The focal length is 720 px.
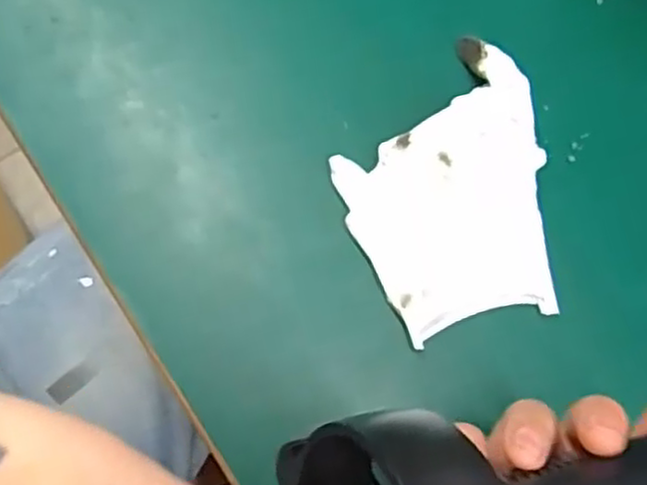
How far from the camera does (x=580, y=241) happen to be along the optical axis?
0.362 metres

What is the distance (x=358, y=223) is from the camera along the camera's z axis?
35.7cm

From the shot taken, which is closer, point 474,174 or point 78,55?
point 474,174

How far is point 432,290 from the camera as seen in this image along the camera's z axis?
347 mm

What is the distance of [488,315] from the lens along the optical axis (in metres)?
0.351

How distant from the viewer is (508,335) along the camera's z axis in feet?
1.146

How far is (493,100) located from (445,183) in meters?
0.049

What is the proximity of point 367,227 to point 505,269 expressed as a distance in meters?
0.070

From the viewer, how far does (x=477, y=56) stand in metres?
0.371

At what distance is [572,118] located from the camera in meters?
0.381

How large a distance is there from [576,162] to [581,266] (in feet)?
0.186

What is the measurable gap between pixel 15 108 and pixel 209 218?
0.121 metres

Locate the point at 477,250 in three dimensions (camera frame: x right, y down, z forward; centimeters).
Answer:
(7.6, 0.4, 35.1)

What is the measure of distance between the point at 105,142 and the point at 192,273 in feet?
0.283

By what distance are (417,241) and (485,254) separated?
0.110ft

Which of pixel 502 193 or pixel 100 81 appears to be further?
pixel 100 81

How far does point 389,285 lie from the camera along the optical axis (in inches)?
13.72

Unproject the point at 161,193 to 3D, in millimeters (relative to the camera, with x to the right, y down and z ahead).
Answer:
(-84, -25, 372)

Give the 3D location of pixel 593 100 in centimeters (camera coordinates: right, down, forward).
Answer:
(14.6, -7.7, 38.4)

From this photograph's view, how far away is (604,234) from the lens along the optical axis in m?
0.364

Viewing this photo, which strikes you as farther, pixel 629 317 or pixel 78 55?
pixel 78 55
